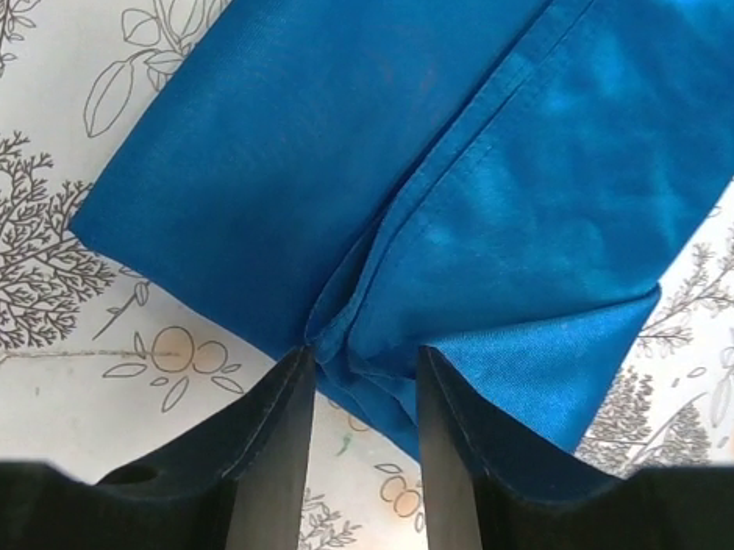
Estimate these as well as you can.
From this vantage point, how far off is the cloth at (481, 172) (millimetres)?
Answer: 180 millimeters
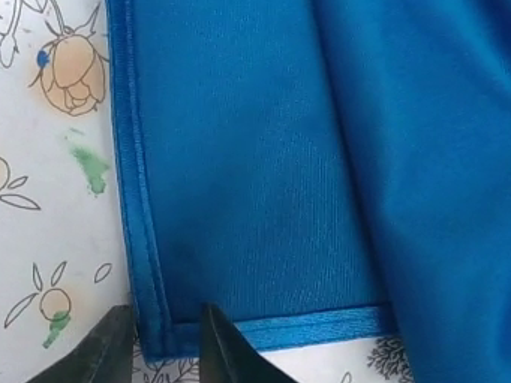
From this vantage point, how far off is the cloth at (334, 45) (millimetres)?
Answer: 144 millimeters
